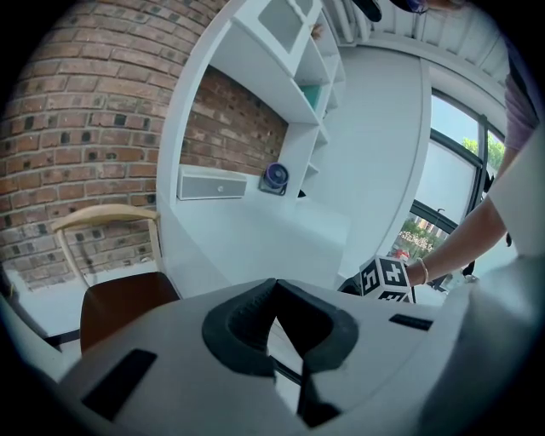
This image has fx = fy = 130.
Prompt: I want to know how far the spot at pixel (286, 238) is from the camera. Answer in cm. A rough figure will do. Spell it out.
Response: twenty-nine centimetres

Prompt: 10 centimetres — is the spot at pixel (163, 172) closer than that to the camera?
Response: no

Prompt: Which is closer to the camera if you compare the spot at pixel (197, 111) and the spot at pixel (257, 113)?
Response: the spot at pixel (197, 111)

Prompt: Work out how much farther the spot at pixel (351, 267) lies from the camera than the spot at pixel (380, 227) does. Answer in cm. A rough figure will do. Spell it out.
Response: sixteen centimetres

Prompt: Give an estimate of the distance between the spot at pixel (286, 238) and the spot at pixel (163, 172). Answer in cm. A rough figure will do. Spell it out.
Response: thirty-six centimetres

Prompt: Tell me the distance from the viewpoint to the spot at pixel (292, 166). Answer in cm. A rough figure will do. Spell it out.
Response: eighty-one centimetres

